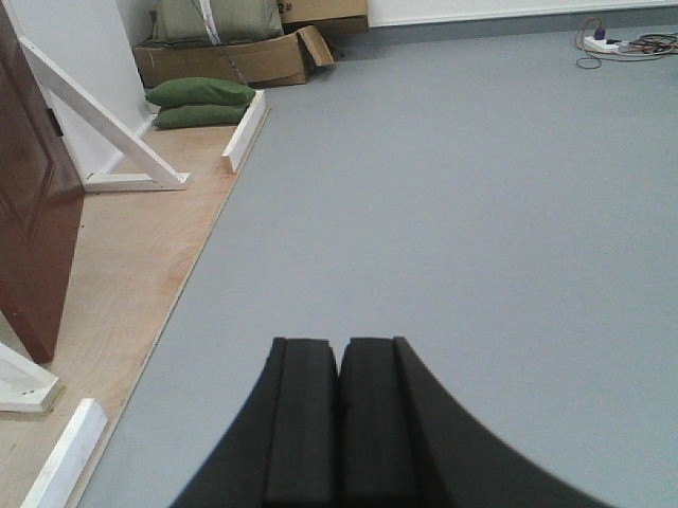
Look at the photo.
Input: How far does the plywood platform at <137, 255> lie from the point of view of this shot?
Output: 6 ft
Input: Camera distance of the point at <295, 296>?
Output: 5 ft
Input: What's the z-distance of the point at <475, 339> from the camera?
Output: 4 ft
Input: How far does the camera sit from the point at <290, 330>?
Output: 5 ft
Input: between the point at <483, 213> and the point at <278, 149> which is further from camera
Output: The point at <278, 149>
